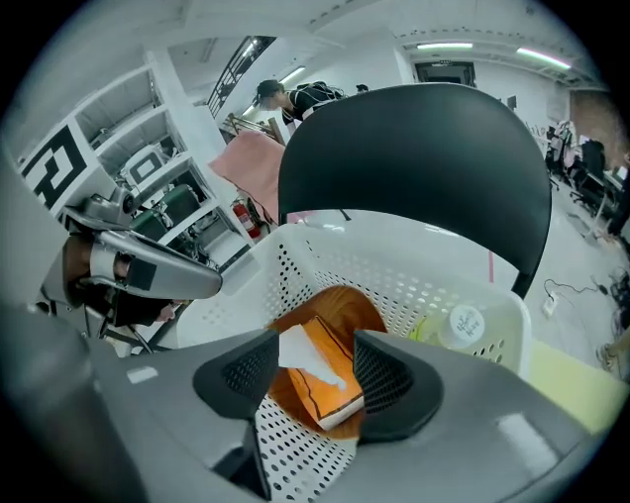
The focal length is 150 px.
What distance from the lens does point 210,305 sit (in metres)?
0.203

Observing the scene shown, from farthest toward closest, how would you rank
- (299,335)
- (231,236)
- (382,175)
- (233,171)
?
(231,236), (233,171), (299,335), (382,175)

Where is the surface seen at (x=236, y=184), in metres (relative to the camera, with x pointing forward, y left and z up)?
(0.787, 0.463, 0.397)

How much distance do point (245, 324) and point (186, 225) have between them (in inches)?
43.95

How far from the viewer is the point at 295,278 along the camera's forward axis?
31.2cm

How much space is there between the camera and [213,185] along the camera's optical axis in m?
1.214

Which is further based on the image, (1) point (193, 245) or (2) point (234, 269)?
(1) point (193, 245)

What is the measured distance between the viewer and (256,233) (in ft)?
5.232

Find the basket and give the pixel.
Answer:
(414, 285)

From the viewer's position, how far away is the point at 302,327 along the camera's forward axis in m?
0.235

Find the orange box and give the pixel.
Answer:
(334, 390)

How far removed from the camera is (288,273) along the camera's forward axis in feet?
0.974

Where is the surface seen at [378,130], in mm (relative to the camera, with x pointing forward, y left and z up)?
(155, -82, 157)

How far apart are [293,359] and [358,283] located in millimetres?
147

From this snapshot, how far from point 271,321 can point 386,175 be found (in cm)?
33.0

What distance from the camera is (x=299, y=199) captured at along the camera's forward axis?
28.3 centimetres

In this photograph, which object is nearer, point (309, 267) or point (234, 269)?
point (234, 269)

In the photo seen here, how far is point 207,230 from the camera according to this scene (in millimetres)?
1555

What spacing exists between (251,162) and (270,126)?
3795 millimetres
